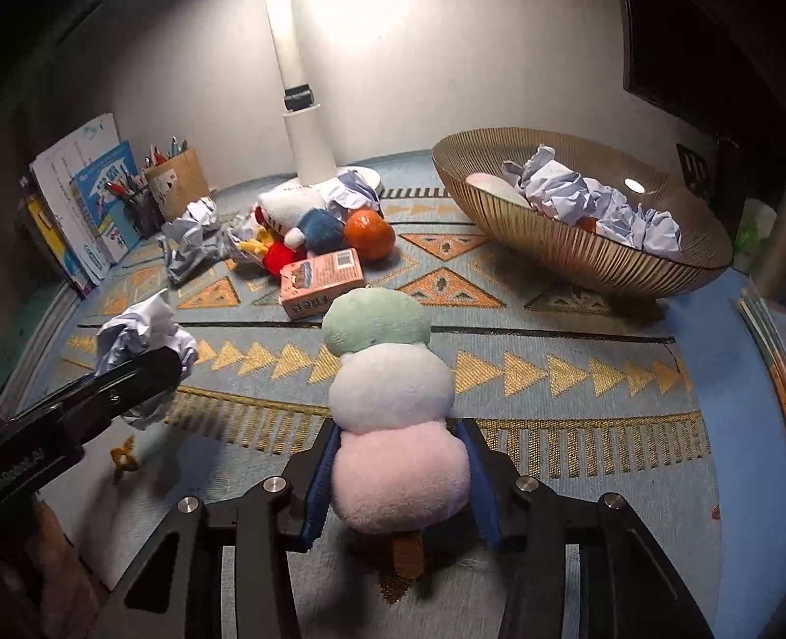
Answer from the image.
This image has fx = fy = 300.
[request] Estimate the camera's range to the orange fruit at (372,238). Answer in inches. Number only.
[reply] 8.2
